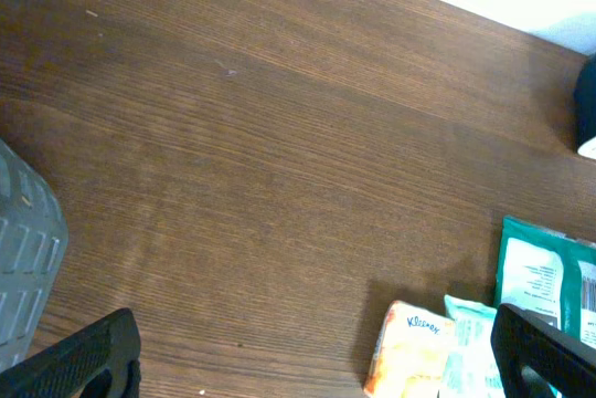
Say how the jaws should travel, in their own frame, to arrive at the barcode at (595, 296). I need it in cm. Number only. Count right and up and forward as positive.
[26.9, -16.3, 19.7]
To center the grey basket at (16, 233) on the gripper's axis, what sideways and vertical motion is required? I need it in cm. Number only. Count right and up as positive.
[-15.8, -2.6]
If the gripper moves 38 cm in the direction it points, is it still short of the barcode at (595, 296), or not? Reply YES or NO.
NO
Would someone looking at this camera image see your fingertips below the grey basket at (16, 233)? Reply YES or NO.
YES
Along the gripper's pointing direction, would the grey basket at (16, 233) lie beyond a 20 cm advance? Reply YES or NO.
NO
